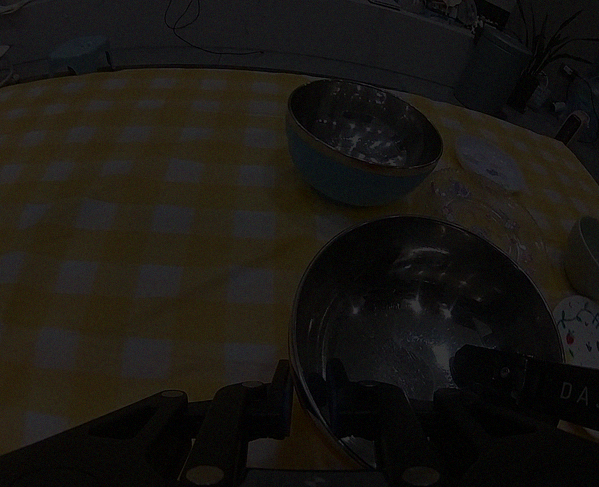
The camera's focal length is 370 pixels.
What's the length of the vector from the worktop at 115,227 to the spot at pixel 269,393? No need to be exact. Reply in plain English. The distance from the worktop at 115,227 to the spot at pixel 269,393 is 207mm.
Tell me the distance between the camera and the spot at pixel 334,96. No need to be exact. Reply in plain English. The estimated depth of the spot at pixel 334,96 from the camera is 300mm.
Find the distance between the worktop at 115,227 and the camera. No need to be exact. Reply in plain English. Measured from the camera, the worktop at 115,227 is 254mm away.
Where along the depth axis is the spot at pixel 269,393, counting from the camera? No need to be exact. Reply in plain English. The camera is separated from the spot at pixel 269,393 by 104mm.
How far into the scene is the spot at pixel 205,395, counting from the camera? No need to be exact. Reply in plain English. Seen from the camera, the spot at pixel 205,395 lies at a depth of 191mm.
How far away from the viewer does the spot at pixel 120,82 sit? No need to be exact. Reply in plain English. The distance between the camera and the spot at pixel 120,82 comes out to 390mm.
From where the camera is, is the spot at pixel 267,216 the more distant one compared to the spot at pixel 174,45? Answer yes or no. no
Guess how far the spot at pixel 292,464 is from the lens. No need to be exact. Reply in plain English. Seen from the camera, the spot at pixel 292,464 lies at a depth of 174mm.
